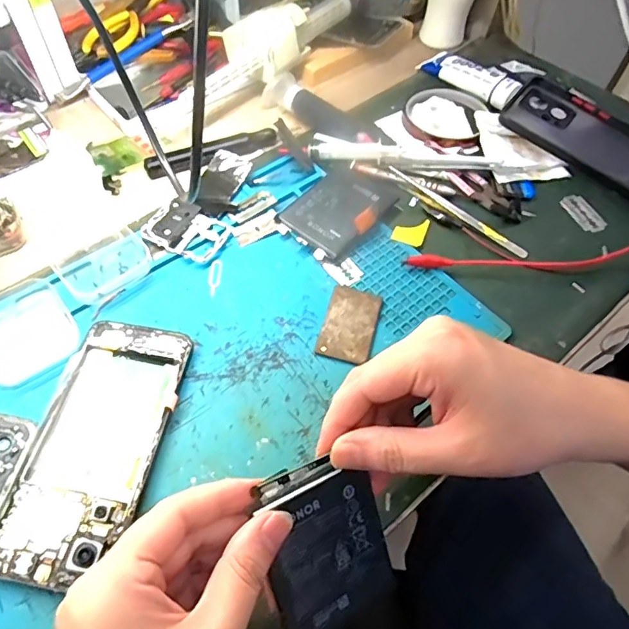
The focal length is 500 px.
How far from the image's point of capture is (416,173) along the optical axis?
0.450 metres

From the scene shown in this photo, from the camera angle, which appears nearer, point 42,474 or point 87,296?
point 42,474

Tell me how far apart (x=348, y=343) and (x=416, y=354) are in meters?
0.119

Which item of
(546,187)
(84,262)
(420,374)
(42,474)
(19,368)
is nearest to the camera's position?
(420,374)

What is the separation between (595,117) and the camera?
481 millimetres

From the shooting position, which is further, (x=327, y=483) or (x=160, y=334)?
(x=160, y=334)

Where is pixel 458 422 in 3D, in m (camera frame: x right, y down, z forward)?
(0.065, 0.049, 0.232)

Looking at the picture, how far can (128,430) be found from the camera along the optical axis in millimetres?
309

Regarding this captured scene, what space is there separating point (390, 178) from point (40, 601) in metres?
0.386

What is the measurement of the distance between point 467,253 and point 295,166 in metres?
0.166

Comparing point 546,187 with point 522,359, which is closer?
point 522,359

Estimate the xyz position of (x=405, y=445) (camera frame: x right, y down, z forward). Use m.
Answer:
(0.042, 0.061, 0.238)

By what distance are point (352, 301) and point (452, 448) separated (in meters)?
0.160

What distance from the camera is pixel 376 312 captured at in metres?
0.368

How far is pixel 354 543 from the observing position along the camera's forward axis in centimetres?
25.8

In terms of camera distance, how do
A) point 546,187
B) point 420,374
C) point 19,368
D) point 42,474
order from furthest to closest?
point 546,187, point 19,368, point 42,474, point 420,374

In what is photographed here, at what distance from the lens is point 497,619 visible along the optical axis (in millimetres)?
470

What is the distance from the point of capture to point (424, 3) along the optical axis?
0.577m

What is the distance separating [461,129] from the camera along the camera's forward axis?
0.493 meters

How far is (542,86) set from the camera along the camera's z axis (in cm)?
48.9

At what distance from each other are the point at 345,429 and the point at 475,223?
244 mm

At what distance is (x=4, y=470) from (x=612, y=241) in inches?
18.53

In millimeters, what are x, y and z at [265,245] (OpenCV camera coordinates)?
(-40, -56, 402)
